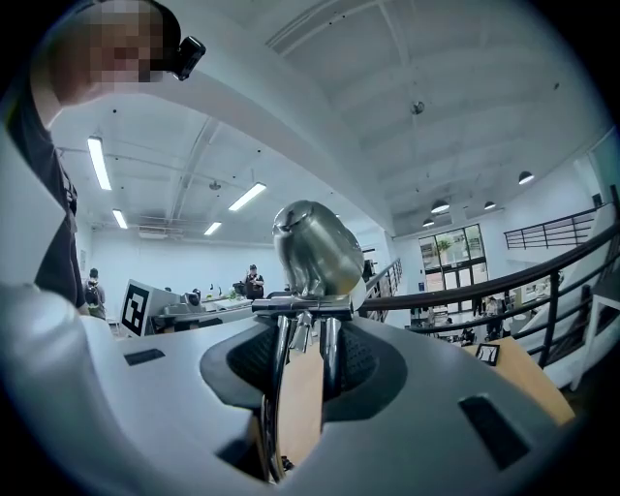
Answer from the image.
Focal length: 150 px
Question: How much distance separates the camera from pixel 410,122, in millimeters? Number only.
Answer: 2051

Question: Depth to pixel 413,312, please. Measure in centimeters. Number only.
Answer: 626

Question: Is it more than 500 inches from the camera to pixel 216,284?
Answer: No.

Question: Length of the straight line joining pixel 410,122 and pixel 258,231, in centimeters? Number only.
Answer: 661

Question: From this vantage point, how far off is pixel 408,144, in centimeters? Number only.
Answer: 266

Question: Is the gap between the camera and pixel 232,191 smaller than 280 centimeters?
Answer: No.

